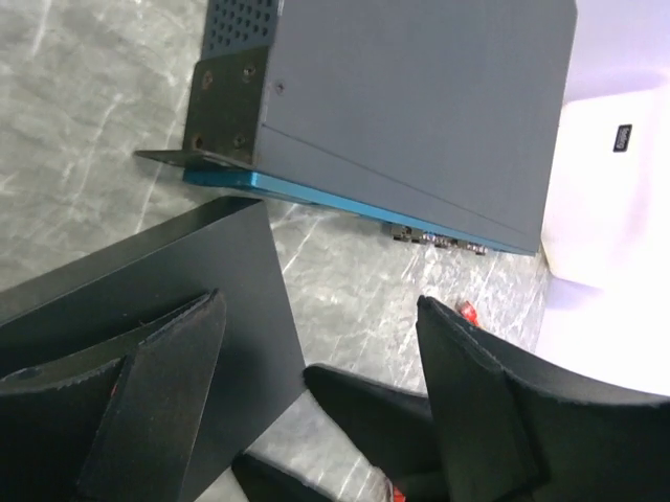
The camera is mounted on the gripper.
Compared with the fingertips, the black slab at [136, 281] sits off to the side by 2 inches to the left.
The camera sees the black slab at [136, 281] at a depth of 5 inches.
